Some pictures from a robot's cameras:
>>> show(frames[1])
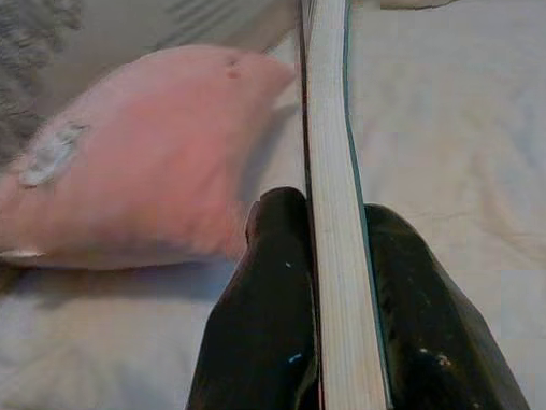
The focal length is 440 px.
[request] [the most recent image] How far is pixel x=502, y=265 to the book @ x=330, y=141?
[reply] About 12.9 inches
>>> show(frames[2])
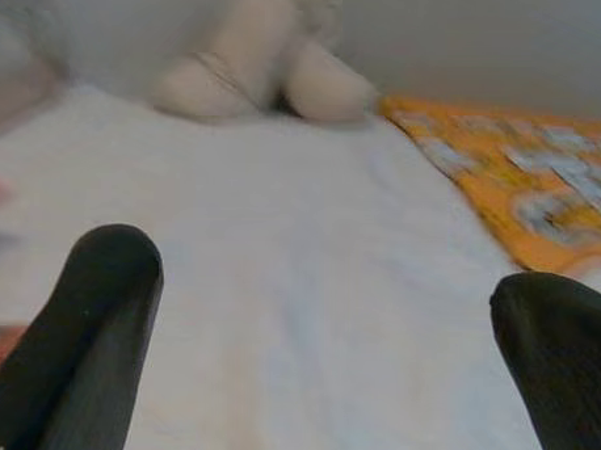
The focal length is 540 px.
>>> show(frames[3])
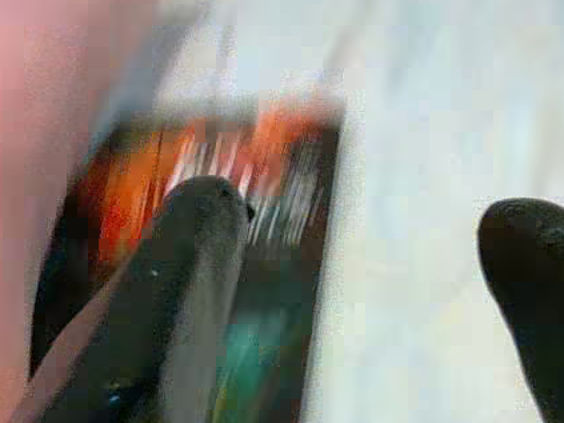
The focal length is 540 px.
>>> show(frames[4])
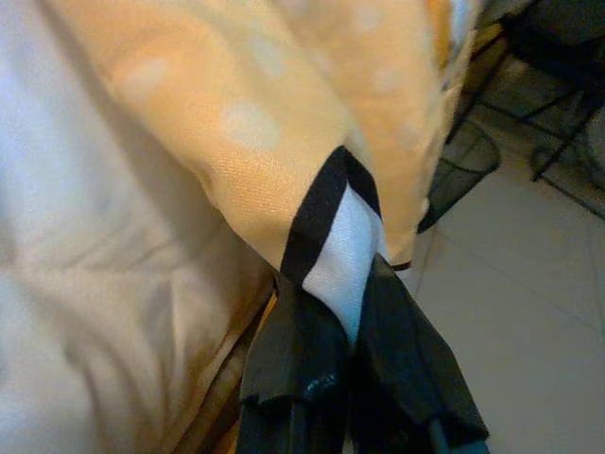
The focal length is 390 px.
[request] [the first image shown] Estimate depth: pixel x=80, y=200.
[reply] About 14.3 inches
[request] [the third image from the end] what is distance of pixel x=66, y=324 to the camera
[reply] About 2.7 inches
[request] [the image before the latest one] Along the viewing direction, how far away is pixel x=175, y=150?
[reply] About 12.0 inches
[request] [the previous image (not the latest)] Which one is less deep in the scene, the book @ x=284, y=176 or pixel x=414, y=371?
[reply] Pixel x=414, y=371
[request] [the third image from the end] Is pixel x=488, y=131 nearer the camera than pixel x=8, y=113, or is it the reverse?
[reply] Pixel x=8, y=113
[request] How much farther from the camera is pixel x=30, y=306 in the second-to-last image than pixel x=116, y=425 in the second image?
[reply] 4.0 inches
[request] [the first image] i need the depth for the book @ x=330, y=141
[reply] About 3.2 inches
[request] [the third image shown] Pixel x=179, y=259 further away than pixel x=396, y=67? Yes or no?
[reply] No
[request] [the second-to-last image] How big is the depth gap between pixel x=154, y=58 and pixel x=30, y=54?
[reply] About 6.6 inches
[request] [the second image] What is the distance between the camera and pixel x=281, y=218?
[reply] About 26.3 inches
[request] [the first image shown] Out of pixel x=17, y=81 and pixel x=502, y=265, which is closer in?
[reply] Pixel x=502, y=265
